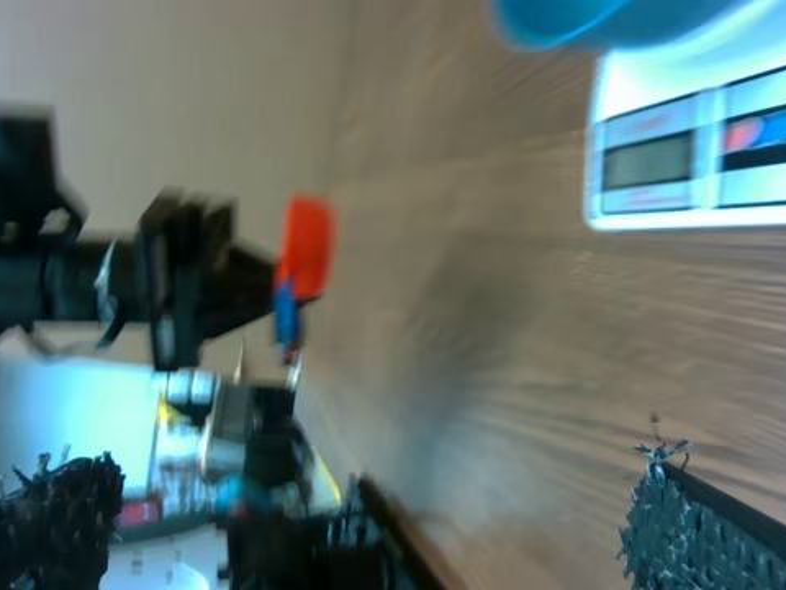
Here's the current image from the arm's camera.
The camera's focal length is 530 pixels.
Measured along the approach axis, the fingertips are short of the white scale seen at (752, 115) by 6.5 in.
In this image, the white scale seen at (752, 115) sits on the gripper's right.
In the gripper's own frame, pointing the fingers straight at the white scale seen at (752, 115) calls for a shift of 6.2 in right and 1.8 in up.
